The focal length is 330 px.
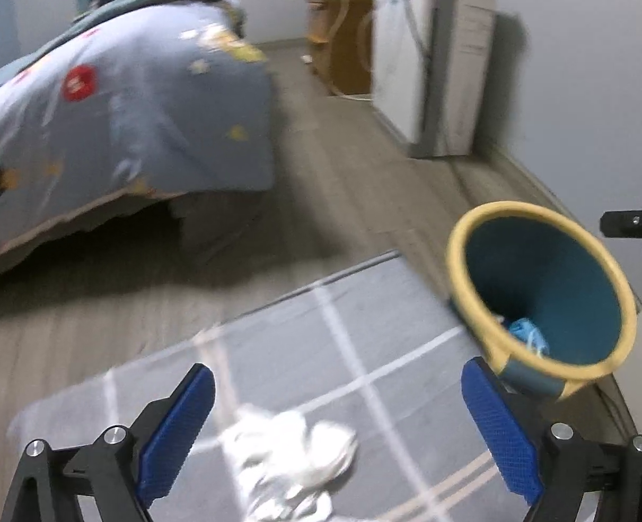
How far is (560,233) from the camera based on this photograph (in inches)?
14.41

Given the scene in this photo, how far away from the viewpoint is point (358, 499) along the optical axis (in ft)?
0.668

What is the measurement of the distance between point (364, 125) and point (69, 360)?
1.189 meters

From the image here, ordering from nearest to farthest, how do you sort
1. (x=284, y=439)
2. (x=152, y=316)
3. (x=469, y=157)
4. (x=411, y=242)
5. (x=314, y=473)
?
(x=314, y=473) < (x=284, y=439) < (x=152, y=316) < (x=411, y=242) < (x=469, y=157)

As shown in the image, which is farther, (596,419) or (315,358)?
(596,419)

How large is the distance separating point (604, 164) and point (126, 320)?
1.121 metres

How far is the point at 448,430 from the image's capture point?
23.3 cm

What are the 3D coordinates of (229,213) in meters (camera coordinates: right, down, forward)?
(-0.203, -0.106, 0.699)

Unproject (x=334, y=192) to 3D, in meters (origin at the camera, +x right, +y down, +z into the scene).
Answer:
(0.034, -0.182, 0.854)

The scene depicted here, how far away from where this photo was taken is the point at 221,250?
724 millimetres

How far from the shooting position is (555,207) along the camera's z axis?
2.323 feet

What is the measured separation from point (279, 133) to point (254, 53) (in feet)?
2.169

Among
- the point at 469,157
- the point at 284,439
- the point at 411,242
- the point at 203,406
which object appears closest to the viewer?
the point at 203,406

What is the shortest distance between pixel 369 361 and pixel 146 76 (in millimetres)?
553

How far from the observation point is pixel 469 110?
0.867 meters

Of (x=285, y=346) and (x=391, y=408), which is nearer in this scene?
(x=391, y=408)

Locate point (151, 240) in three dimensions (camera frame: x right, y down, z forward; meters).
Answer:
(-0.437, -0.056, 0.763)

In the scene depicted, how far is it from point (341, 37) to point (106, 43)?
1083mm

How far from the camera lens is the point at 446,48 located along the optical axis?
710mm

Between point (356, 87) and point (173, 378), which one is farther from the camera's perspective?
point (356, 87)

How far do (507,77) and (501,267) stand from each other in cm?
71.1

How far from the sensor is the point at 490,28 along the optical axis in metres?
0.665

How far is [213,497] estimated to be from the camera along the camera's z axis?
0.206 m
